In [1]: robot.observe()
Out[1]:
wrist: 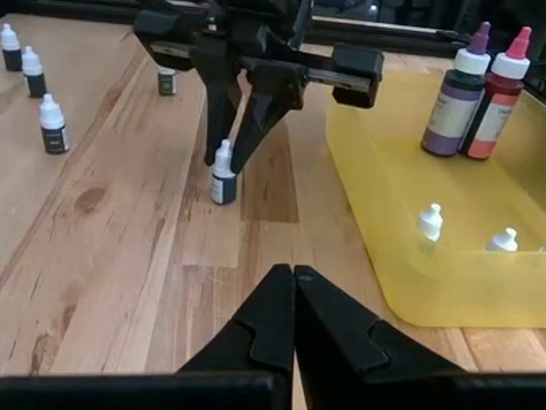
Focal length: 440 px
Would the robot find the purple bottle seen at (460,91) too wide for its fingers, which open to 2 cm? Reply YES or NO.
YES
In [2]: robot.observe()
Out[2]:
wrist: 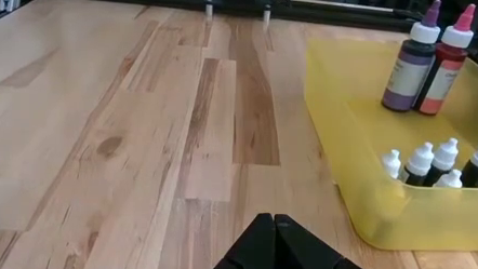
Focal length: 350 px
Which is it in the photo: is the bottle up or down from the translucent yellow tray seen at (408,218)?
Up
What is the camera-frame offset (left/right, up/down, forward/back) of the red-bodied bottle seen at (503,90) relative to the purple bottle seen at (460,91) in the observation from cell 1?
Right: 3.8 cm, up: 0.1 cm, back: 0.2 cm
